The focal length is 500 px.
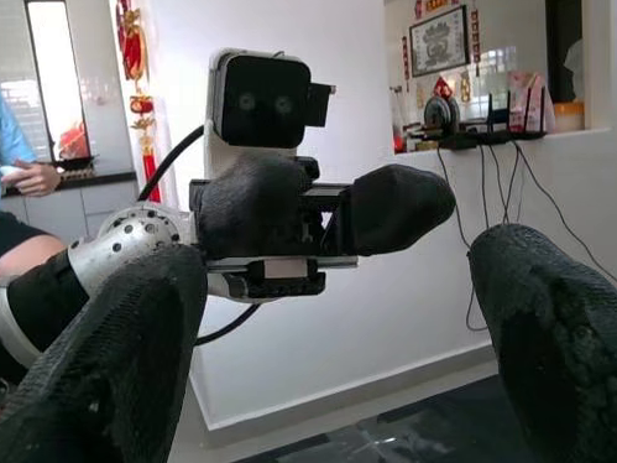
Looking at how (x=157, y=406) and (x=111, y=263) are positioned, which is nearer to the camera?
(x=157, y=406)

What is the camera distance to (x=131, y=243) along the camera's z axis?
26.9 cm

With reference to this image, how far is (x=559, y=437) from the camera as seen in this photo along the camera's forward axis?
69 millimetres

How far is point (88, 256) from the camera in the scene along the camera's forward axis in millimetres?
271

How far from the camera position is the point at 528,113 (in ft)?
5.54

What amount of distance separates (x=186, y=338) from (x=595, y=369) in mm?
59

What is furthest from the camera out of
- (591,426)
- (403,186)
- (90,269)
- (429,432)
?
(429,432)

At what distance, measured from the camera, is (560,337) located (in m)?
0.07

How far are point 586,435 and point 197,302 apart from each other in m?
0.06

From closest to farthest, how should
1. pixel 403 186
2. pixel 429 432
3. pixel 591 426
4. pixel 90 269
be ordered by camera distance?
pixel 591 426 < pixel 403 186 < pixel 90 269 < pixel 429 432

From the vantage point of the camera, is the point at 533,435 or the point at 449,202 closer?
the point at 533,435

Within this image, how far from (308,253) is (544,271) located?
142mm

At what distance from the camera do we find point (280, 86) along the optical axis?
0.22m

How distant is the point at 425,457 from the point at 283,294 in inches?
10.81

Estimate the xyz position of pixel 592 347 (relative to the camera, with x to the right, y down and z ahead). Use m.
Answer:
(0.036, 0.015, 0.065)

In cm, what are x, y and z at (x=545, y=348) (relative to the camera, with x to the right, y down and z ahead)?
(3.3, 1.6, 7.1)

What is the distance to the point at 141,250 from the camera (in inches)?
10.63

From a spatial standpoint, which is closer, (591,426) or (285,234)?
(591,426)

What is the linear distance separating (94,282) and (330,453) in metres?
0.28

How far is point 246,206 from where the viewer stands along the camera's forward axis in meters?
0.20

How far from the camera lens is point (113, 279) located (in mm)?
80

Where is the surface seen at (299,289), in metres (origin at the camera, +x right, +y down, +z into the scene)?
(-0.004, 0.024, 0.217)

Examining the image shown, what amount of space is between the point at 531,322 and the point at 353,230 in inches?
5.00
